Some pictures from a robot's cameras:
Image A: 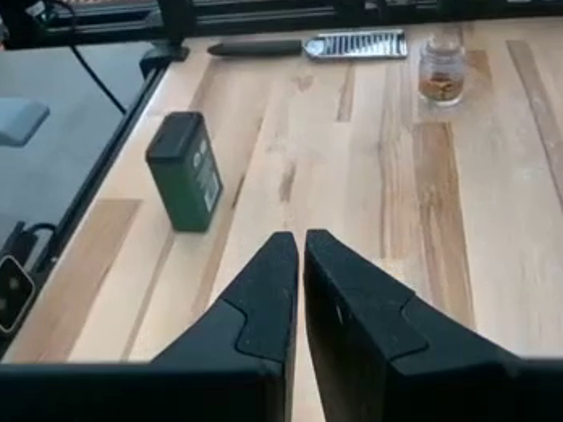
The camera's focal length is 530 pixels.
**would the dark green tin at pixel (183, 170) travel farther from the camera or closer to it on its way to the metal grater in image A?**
farther

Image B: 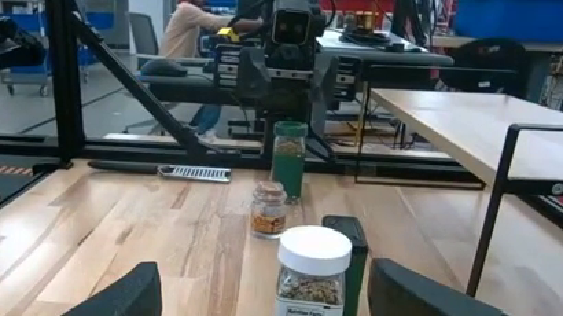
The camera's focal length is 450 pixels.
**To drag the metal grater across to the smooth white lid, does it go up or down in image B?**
down

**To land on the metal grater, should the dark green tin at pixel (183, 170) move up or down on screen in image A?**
up

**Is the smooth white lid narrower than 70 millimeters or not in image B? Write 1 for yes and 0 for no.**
1

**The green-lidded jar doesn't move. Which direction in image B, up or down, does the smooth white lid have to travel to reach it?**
up

